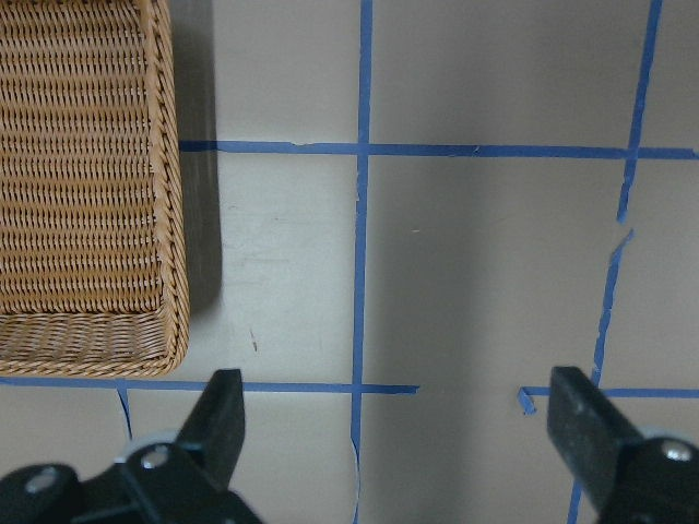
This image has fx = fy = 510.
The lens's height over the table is 464 mm.
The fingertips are 321 mm off the table.
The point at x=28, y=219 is 16 mm above the table.
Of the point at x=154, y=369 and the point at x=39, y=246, the point at x=39, y=246 is lower.
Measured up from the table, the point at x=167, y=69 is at 58 mm.
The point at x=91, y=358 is 54 mm above the table.
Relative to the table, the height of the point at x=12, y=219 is 17 mm.
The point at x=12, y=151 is 16 mm above the table.
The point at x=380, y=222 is 0 mm above the table.
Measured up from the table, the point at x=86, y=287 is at 15 mm.
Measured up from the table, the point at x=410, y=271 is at 0 mm.
